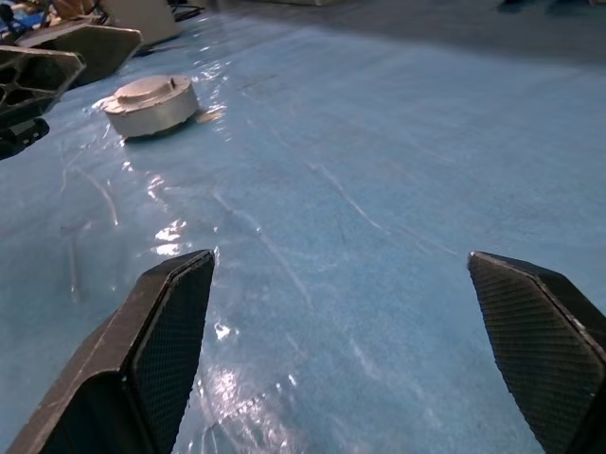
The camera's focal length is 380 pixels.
**Question:** Looking at the grey round housing, how wide is it in inches? Return JSON.
**Answer:** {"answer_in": 3.6}

